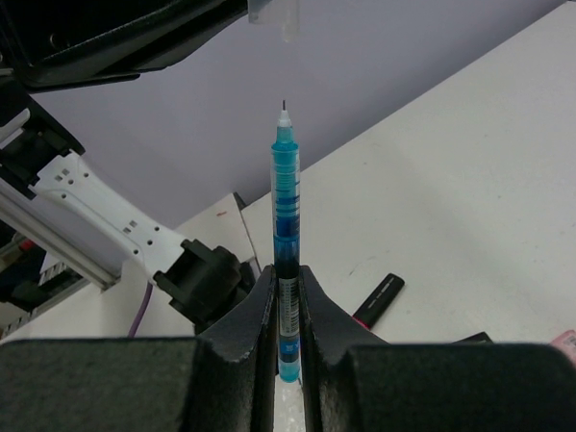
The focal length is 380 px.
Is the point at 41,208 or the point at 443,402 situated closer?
the point at 443,402

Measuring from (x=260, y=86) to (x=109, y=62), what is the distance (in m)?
0.55

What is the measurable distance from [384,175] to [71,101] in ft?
1.61

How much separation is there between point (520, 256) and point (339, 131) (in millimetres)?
417

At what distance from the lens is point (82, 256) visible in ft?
2.30

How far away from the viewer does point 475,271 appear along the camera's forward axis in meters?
0.42

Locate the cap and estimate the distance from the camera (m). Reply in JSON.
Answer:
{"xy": [270, 5], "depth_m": 0.097}

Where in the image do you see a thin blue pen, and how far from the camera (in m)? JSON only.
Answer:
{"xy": [285, 202], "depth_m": 0.126}

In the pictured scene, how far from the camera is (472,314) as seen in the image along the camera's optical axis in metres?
0.39

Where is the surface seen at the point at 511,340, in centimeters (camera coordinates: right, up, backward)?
(21.6, -12.0, -35.8)

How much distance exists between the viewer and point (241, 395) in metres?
0.06

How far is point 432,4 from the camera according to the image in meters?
0.65

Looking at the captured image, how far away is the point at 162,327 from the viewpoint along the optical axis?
0.59 m

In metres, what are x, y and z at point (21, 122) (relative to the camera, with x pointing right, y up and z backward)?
(-0.304, 0.106, -0.431)

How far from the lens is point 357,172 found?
2.063ft

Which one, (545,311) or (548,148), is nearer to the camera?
(545,311)

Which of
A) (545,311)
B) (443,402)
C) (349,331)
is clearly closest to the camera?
(443,402)

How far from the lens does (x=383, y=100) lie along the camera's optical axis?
724 mm

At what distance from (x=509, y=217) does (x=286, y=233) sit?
1.347ft
